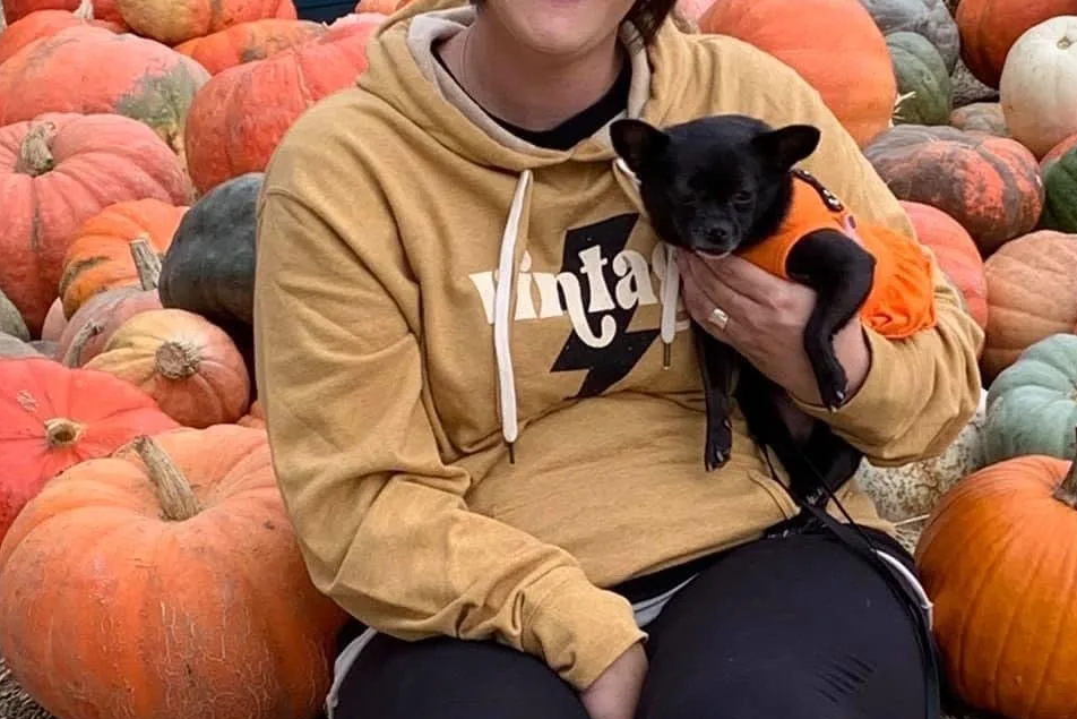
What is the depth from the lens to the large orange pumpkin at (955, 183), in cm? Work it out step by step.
Edges: (889, 130), (1036, 228)
Actual size across the line of sight ≈ 34.5 cm
Size in the image = √((1036 − 889)² + (228 − 130)²) = 177 px
Focal length ≈ 2270 px
Depth = focal length × actual size ÷ size in the image = 2270 × 34.5 ÷ 177 = 442.5 cm
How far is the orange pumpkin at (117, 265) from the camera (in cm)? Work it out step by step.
Edges: (62, 266), (181, 221)
Actual size across the line of sight ≈ 23.6 cm
Size in the image = √((181 − 62)² + (266 − 221)²) = 127 px
Depth = focal length × actual size ÷ size in the image = 2270 × 23.6 ÷ 127 = 421.8 cm
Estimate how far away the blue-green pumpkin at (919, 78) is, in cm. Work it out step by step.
Edges: (915, 32), (926, 125)
Actual size across the line of sight ≈ 21.3 cm
Size in the image = √((926 − 915)² + (125 − 32)²) = 94 px
Depth = focal length × actual size ÷ size in the image = 2270 × 21.3 ÷ 94 = 514.4 cm
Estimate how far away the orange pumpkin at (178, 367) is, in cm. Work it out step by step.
Edges: (116, 329), (249, 410)
Actual size across the line of sight ≈ 24.2 cm
Size in the image = √((249 − 116)² + (410 − 329)²) = 156 px
Depth = focal length × actual size ÷ size in the image = 2270 × 24.2 ÷ 156 = 352.1 cm
